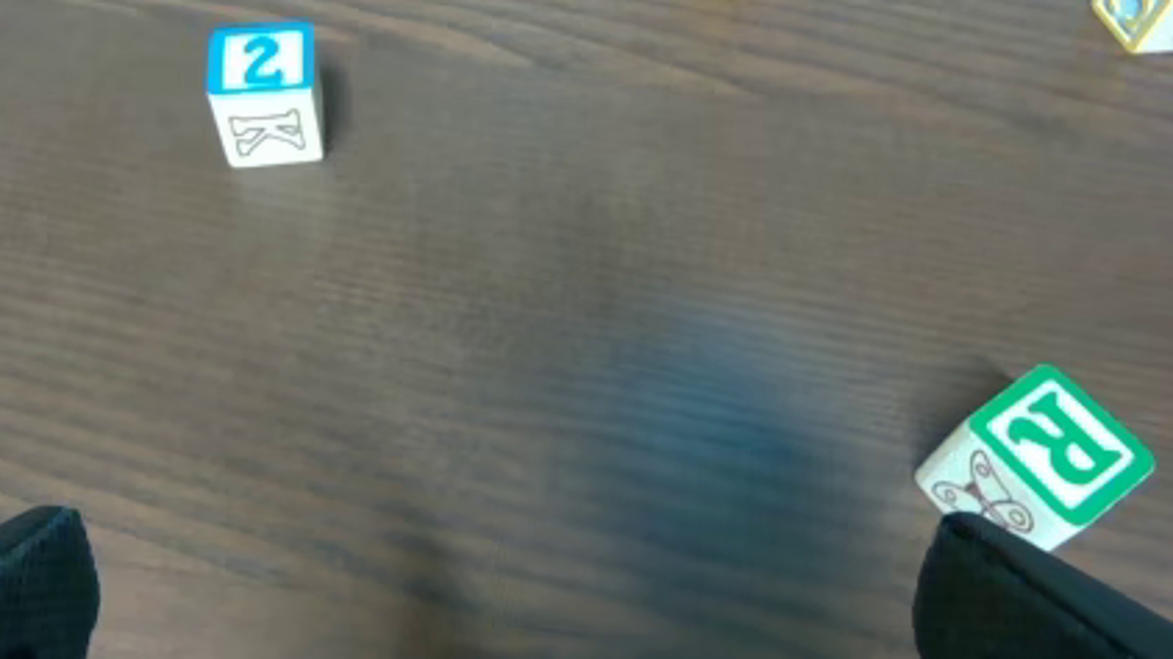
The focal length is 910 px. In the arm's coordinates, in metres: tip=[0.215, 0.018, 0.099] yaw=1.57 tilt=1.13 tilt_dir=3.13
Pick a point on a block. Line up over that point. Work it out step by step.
Block: at (1038, 462)
Where the gripper would land: below the image
Error right in the image: about 0.118 m
Error up in the image: about 0.050 m
Image right, in the arm's axes = (cos(yaw), sin(yaw)) = (cos(1.57), sin(1.57)) = (0.001, 1.000)
Image up, in the arm's axes = (-sin(yaw), cos(yaw)) = (-1.000, 0.001)
Move = error right * image right + error up * image up = 0.118 * (0.001, 1.000) + 0.050 * (-1.000, 0.001) = (-0.050, 0.118) m
Goal = tip + move = (0.215, 0.018) + (-0.050, 0.118) = (0.165, 0.136) m
Distance to move = sqrt((-0.050)^2 + 0.118^2) = 0.128 m
Lined up before the move (within 0.02 m)? 0.128 >= 0.02, so no
